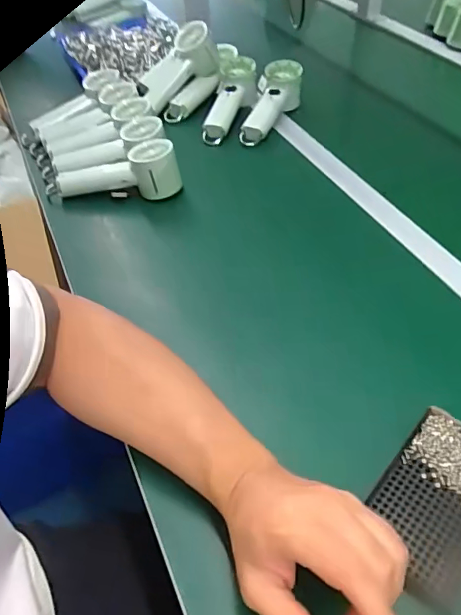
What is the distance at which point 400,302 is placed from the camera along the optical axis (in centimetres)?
60.2

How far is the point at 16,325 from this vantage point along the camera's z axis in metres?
0.396

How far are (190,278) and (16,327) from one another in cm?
34.3

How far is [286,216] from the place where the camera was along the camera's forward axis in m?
0.703

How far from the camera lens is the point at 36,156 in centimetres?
76.8

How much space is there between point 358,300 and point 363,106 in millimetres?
541

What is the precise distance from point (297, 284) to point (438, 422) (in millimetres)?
292

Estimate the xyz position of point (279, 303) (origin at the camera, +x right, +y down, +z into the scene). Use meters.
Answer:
(0.068, -0.006, 0.670)

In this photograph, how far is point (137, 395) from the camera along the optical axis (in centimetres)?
40.4

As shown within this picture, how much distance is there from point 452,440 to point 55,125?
0.725m

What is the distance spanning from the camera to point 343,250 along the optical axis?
655mm

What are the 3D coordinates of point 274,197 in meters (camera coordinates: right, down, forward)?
(0.066, -0.164, 0.725)

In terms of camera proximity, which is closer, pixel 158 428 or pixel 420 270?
pixel 158 428

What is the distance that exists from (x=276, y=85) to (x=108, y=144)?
0.999ft

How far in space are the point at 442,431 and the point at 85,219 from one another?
0.546m

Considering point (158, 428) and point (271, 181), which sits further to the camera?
point (271, 181)

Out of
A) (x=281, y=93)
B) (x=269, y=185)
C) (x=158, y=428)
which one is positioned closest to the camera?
(x=158, y=428)

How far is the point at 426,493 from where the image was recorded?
1.294ft

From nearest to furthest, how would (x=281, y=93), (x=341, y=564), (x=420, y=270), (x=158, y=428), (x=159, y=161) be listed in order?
(x=341, y=564)
(x=158, y=428)
(x=420, y=270)
(x=159, y=161)
(x=281, y=93)

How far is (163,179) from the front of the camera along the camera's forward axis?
2.182 feet

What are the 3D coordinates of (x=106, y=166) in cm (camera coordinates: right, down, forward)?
(-17.6, -19.9, 68.9)

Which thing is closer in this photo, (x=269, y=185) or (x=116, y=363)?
(x=116, y=363)

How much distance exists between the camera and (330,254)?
0.664m
